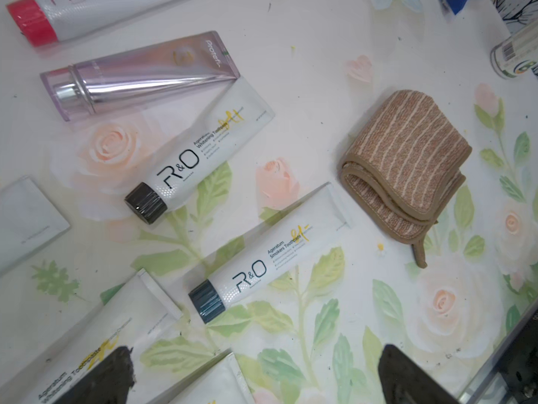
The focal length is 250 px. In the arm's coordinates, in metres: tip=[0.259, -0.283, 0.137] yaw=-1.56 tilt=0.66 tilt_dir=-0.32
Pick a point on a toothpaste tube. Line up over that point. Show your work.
Toothpaste tube: pixel (268, 258)
Spot straight below the gripper: (228, 308)
Gap right in the image: about 0.034 m
Gap up in the image: about 0.038 m
Image right, in the arm's axes = (cos(yaw), sin(yaw)) = (cos(-1.56), sin(-1.56)) = (0.011, -1.000)
Image up, in the arm's axes = (-sin(yaw), cos(yaw)) = (1.000, 0.011)
Move = gap right * image right + gap up * image up = 0.034 * (0.011, -1.000) + 0.038 * (1.000, 0.011) = (0.038, -0.034) m
New position = tip + move = (0.259, -0.283) + (0.038, -0.034) = (0.297, -0.317) m
Distance to move = sqrt(0.038^2 + (-0.034)^2) = 0.051 m
Lined up before moving (within 0.02 m)? 0.051 >= 0.02, so no
